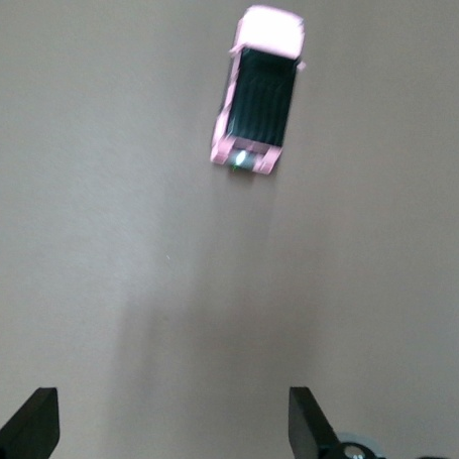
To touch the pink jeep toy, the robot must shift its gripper 6 centimeters right, 20 centimeters up and 13 centimeters forward.
